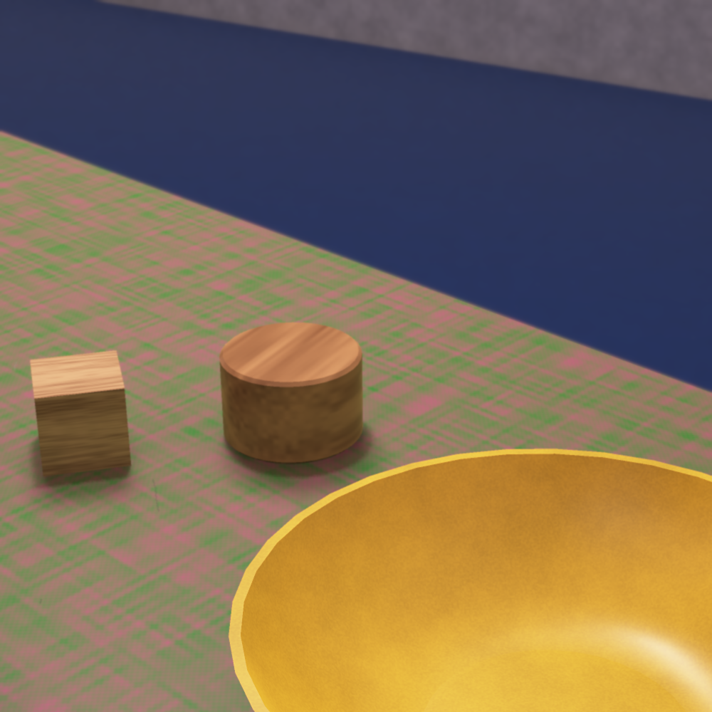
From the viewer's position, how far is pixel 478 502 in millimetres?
477

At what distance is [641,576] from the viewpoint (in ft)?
1.529

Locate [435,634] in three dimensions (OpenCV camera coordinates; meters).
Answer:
(0.023, 0.081, 0.457)

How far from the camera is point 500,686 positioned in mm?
440

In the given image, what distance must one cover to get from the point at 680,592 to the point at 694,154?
10.225 feet

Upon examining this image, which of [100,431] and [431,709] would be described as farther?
[100,431]

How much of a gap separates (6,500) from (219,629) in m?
0.110

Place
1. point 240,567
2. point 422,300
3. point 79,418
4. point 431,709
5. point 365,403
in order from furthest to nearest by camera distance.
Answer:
point 422,300 → point 365,403 → point 79,418 → point 240,567 → point 431,709

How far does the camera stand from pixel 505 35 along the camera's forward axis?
160.20 inches

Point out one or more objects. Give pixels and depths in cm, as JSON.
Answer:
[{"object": "cylinder", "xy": [292, 392], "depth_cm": 54.6}]

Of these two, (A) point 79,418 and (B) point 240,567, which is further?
(A) point 79,418

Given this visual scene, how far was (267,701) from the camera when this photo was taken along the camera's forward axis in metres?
0.383

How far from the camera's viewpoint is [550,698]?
0.435 meters

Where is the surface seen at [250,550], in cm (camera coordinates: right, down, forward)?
(-3.4, 6.3, 51.0)

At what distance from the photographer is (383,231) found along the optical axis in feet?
10.076

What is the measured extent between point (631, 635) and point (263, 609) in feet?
0.369

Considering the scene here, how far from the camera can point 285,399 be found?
1.796ft

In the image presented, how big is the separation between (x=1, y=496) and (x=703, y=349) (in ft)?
7.069
